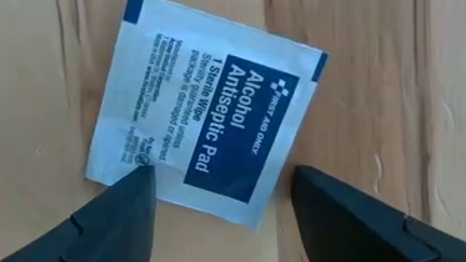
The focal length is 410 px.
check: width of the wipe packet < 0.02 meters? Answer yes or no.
no

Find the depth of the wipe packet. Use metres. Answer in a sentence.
That's 0.093 meters.

